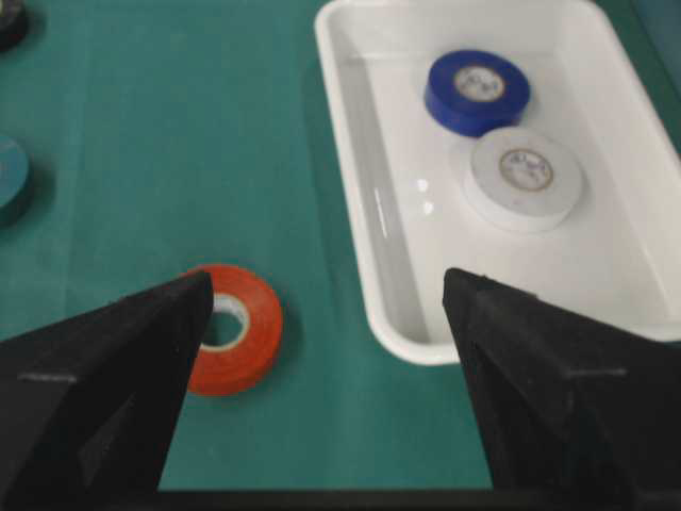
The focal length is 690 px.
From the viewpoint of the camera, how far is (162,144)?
0.478m

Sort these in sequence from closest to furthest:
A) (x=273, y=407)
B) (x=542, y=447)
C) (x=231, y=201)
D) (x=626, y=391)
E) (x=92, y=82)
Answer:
1. (x=626, y=391)
2. (x=542, y=447)
3. (x=273, y=407)
4. (x=231, y=201)
5. (x=92, y=82)

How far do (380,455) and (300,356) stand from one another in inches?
2.85

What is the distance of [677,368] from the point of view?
0.090 m

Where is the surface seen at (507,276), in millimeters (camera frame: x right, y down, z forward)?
(110, 6, 442)

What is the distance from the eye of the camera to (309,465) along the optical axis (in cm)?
36.9

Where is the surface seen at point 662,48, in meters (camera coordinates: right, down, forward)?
(0.269, -0.179, 0.567)

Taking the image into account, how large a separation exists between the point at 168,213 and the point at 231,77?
132 mm

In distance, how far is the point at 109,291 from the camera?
0.414 meters

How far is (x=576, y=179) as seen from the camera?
46.3 centimetres

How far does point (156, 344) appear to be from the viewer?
12.0 cm

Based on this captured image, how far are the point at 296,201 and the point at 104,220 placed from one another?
4.86 inches

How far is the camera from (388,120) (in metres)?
0.505

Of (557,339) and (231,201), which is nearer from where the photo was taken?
(557,339)

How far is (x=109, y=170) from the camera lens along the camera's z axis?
18.19 inches

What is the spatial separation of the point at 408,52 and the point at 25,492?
0.509 metres

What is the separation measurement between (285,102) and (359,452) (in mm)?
264

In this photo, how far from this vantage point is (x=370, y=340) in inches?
16.20

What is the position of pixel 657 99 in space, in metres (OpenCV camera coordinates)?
(0.252, -0.131, 0.541)

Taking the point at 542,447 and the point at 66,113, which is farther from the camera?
the point at 66,113

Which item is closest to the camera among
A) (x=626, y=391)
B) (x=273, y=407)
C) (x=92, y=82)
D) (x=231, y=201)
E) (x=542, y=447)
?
(x=626, y=391)

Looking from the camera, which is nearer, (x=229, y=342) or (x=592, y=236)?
(x=229, y=342)

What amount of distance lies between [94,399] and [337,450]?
29.2 centimetres
